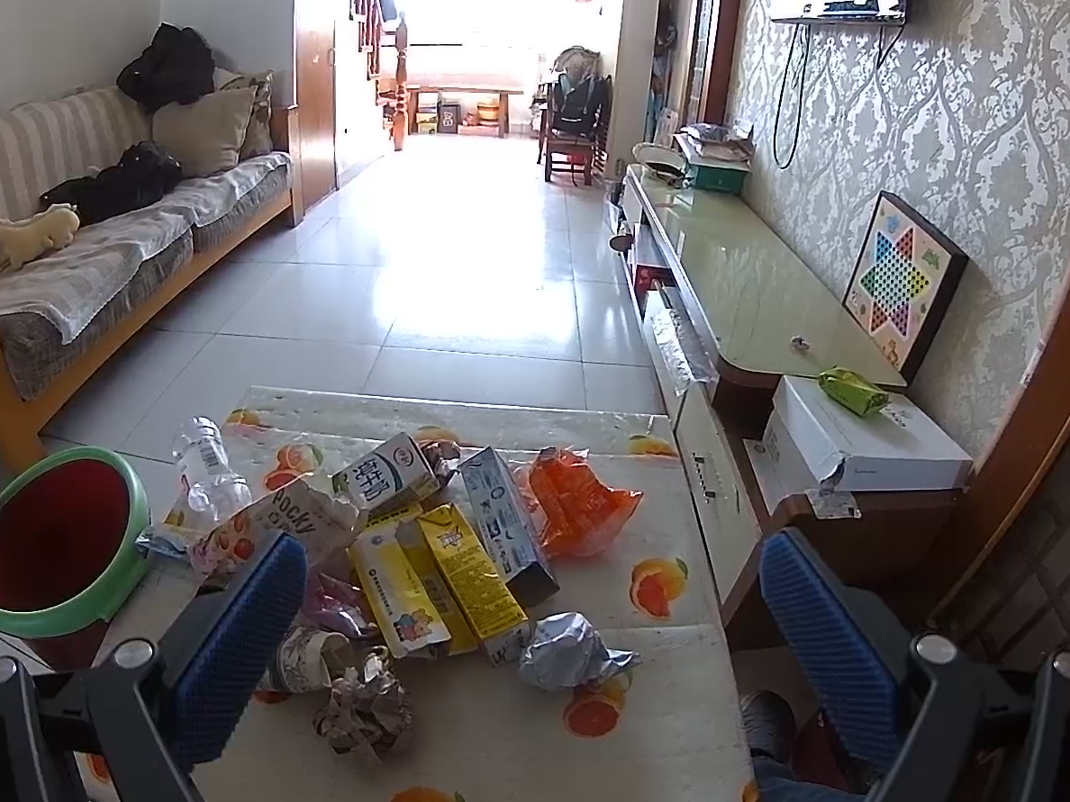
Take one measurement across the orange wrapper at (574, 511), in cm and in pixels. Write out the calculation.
Real size: about 9.5 cm
Edges: (528, 481), (615, 537)
Size in the image = sqrt((615 - 528)^2 + (537 - 481)^2) = 103 px
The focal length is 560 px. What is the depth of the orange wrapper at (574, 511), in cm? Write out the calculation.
Distance = focal length * real size / size in the image = 560 * 9.5 / 103 = 51.7 cm
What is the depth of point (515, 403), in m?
1.434
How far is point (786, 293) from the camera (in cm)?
116.3
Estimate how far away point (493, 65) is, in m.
4.303
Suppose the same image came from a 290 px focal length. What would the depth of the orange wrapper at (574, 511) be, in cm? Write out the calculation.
Distance = focal length * real size / size in the image = 290 * 9.5 / 103 = 26.7 cm
